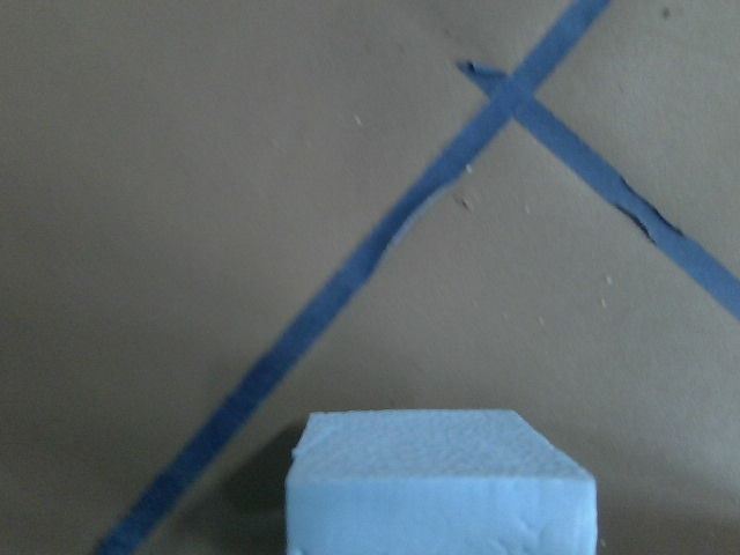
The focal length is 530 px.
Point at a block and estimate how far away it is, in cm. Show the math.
Position in the image: (384, 482)
Endpoints: (287, 482), (594, 482)
Size in pixels = 594 − 287 = 307 px
Physical size ≈ 5.8 cm
Distance from the camera = focal length × physical size / size in pixels = 530 × 5.8 / 307 = 10.0 cm
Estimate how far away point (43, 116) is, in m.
0.17
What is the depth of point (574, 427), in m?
0.17
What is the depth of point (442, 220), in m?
0.18
